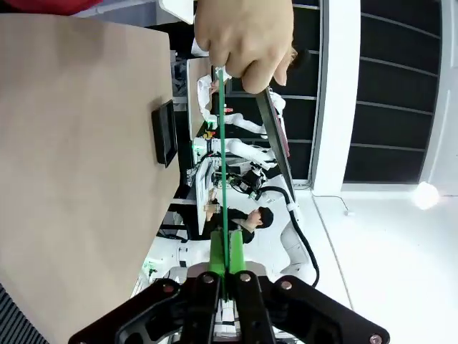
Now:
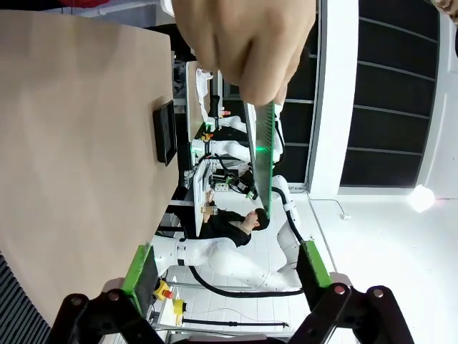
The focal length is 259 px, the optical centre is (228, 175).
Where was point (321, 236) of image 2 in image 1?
[325, 233]
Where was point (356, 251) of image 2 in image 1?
[359, 248]
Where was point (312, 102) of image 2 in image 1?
[315, 98]
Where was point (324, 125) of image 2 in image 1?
[327, 122]
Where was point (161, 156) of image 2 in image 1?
[161, 157]
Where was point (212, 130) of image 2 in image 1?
[214, 127]
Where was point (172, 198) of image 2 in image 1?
[174, 197]
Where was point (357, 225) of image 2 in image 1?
[360, 222]
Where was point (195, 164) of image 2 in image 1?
[197, 162]
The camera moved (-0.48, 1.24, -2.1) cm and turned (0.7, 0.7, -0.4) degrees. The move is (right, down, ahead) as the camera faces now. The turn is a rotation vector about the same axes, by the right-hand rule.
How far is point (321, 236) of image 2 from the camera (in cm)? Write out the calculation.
Same point in image 1: (325, 233)
Lens distortion: too large to triangulate
Depth ≈ 401.2 cm
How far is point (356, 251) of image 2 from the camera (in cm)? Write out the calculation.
Same point in image 1: (359, 248)
Lens distortion: too large to triangulate
Depth ≈ 363.4 cm
